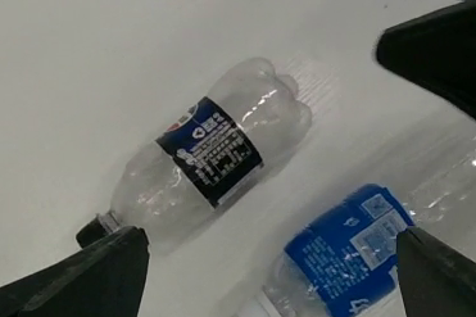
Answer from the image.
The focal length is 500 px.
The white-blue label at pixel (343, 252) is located 13.8 cm from the end effector's fingertips.
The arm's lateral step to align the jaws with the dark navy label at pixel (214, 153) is 3.5 cm left.
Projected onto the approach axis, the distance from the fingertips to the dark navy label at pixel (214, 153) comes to 10.5 cm.
